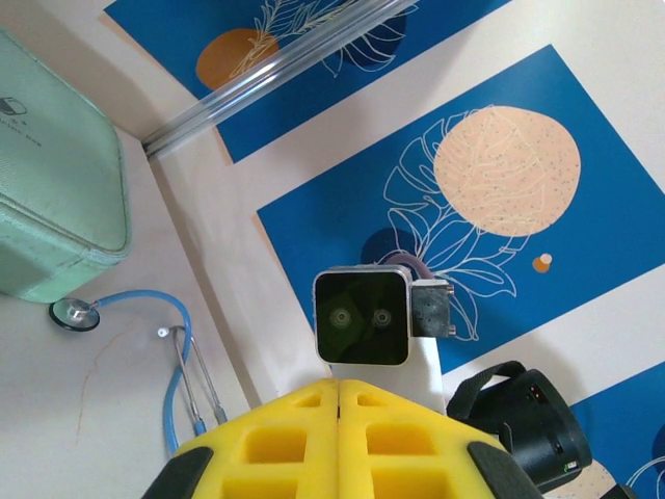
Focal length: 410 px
<question>Checking: how far is the point at x=430, y=233 from my camera right now? (in m)</question>
<answer>0.723 m</answer>
<question>Is it more than 0.27 m from the camera to the point at x=159, y=368? (Y/N)</question>
<answer>Y</answer>
<question>From the point at x=159, y=368, how far is the point at x=111, y=306? (in m)</question>
<answer>0.094 m</answer>
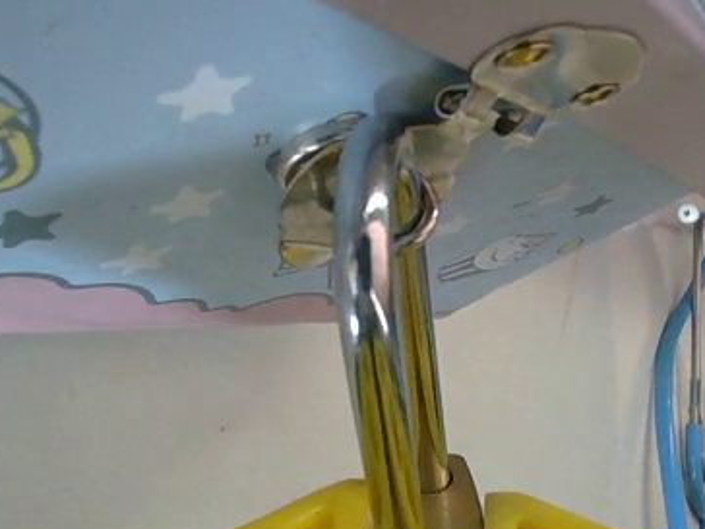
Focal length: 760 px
<question>Checking: how far is the point at x=264, y=446 from my camera right now? (in m)</question>
<answer>0.169 m</answer>
<question>Is it more than 0.06 m from the camera to the point at x=4, y=495? (Y/N)</question>
<answer>Y</answer>
<question>From the point at x=620, y=456, how far is the point at x=4, y=495? (in m)</question>
<answer>0.280 m</answer>
